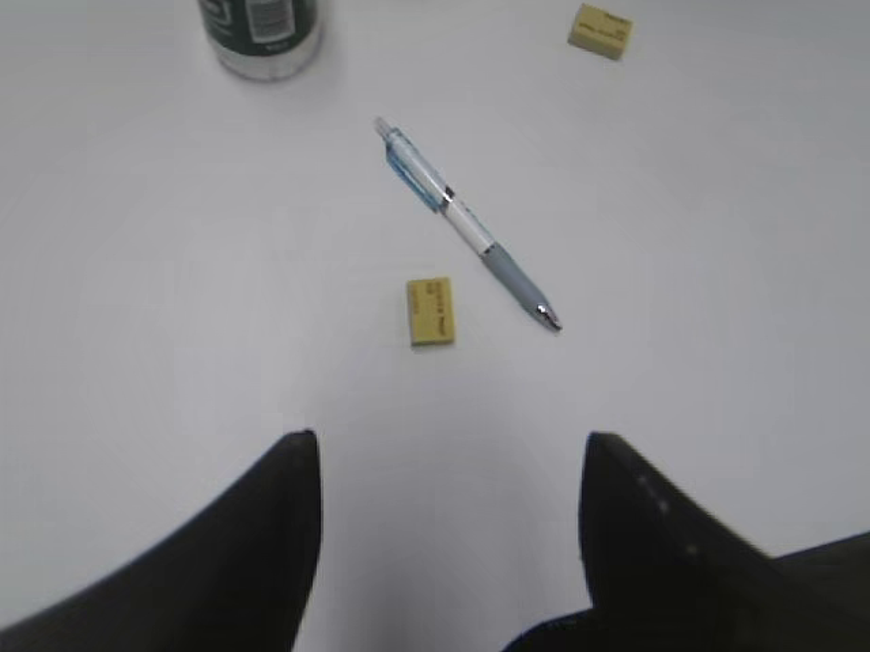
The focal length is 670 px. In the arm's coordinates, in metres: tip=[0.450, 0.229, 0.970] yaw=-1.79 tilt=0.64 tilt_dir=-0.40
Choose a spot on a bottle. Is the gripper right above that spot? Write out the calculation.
Bottle: pixel (260, 30)
Spot straight below the gripper: (384, 477)
Error right in the picture ≈ -0.067 m
Error up in the picture ≈ 0.206 m
Picture right, in the arm's axes = (cos(yaw), sin(yaw)) = (cos(-1.79), sin(-1.79)) = (-0.217, -0.976)
Picture up, in the arm's axes = (-sin(yaw), cos(yaw)) = (0.976, -0.217)
Move = error right × picture right + error up × picture up = -0.067 × (-0.217, -0.976) + 0.206 × (0.976, -0.217) = (0.216, 0.021) m
Target = tip + move = (0.450, 0.229) + (0.216, 0.021) = (0.666, 0.250) m
Distance to move = √(0.216² + 0.021²) = 0.217 m
Lined up (within 0.02 m)? 0.217 ≥ 0.02, so no
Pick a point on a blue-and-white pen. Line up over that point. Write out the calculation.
Blue-and-white pen: pixel (465, 224)
Spot straight below the gripper: (384, 477)
Error right in the picture ≈ 0.037 m
Error up in the picture ≈ 0.126 m
Picture right, in the arm's axes = (cos(yaw), sin(yaw)) = (cos(-1.79), sin(-1.79)) = (-0.217, -0.976)
Picture up, in the arm's axes = (-sin(yaw), cos(yaw)) = (0.976, -0.217)
Move = error right × picture right + error up × picture up = 0.037 × (-0.217, -0.976) + 0.126 × (0.976, -0.217) = (0.115, -0.063) m
Target = tip + move = (0.450, 0.229) + (0.115, -0.063) = (0.565, 0.166) m
Distance to move = √(0.115² + (-0.063)²) = 0.131 m
Lined up before moving (within 0.02 m)? 0.131 ≥ 0.02, so no
